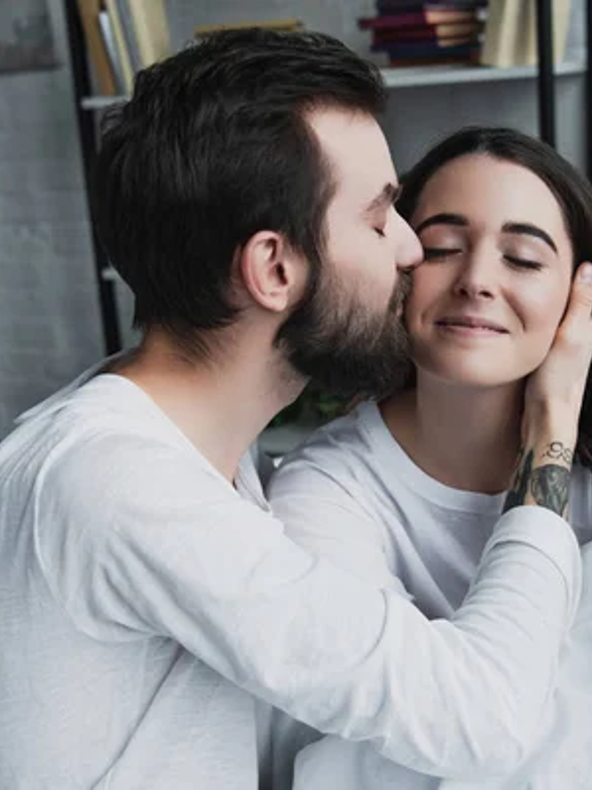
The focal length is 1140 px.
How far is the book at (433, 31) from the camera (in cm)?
246.9
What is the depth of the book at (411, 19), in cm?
246.1
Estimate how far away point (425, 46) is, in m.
2.479
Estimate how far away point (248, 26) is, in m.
2.490
